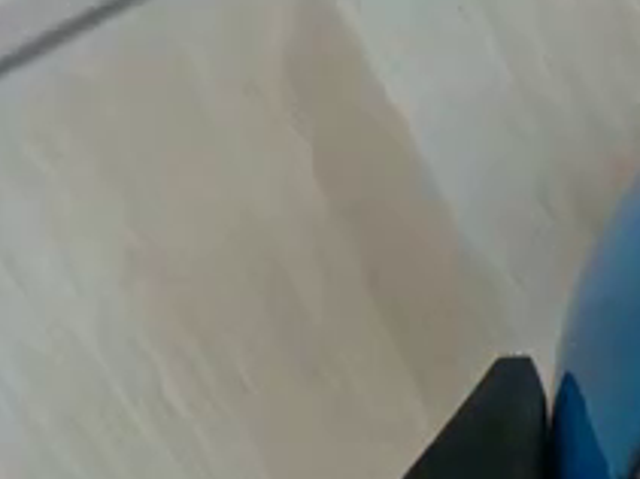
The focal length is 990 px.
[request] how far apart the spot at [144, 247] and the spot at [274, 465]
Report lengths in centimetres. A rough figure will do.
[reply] 5
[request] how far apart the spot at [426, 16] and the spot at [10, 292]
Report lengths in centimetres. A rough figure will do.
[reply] 9
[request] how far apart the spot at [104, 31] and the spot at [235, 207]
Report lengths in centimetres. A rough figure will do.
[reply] 4
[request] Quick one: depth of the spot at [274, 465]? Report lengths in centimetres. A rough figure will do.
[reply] 19
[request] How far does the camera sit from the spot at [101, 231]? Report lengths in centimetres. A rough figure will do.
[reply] 18
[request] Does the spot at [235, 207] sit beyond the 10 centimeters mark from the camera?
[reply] Yep.
